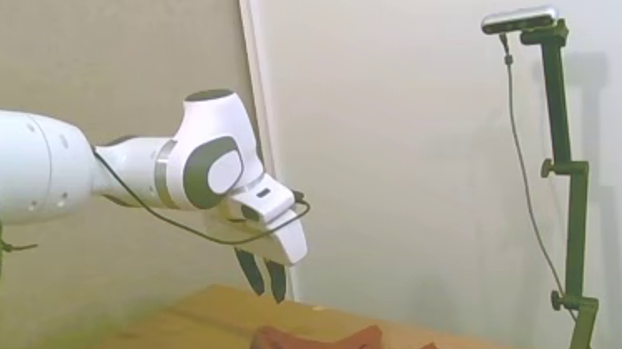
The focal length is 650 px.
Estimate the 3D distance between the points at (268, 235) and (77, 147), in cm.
36.3
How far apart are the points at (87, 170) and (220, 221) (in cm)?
39.0
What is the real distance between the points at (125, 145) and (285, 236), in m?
0.249
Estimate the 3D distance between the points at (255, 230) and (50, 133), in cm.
39.7
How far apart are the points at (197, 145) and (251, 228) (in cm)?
18.8
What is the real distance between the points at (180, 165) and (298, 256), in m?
0.225
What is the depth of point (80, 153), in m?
0.638
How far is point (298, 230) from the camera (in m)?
0.928
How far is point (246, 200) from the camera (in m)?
0.914
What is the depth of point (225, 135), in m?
0.861
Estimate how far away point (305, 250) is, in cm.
94.1
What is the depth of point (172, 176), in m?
0.817
